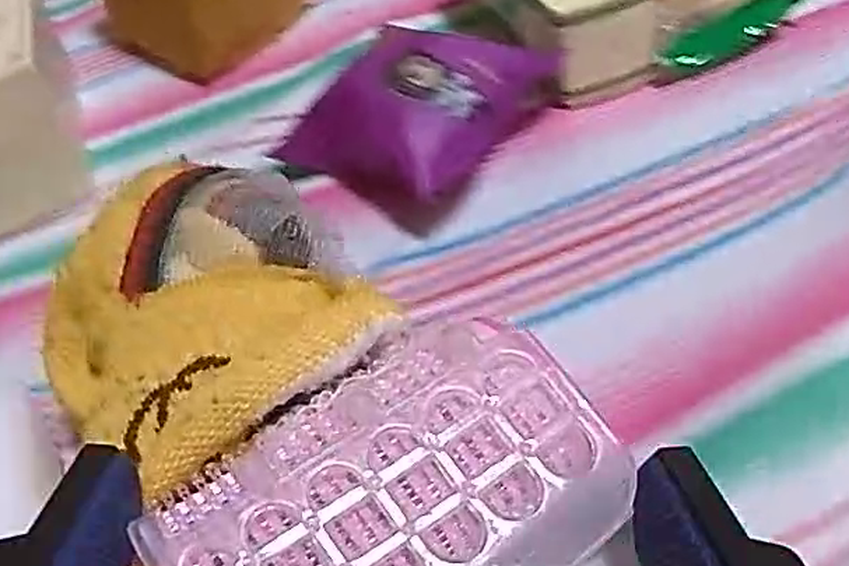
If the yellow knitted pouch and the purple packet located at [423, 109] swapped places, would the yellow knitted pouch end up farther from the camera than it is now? yes
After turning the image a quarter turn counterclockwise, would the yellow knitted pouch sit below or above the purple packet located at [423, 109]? below
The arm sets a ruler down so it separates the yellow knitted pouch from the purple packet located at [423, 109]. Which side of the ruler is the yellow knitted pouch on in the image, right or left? left
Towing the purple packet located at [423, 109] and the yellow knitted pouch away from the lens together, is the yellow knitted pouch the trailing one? yes
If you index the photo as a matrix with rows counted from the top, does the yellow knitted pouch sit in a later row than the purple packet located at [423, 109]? yes
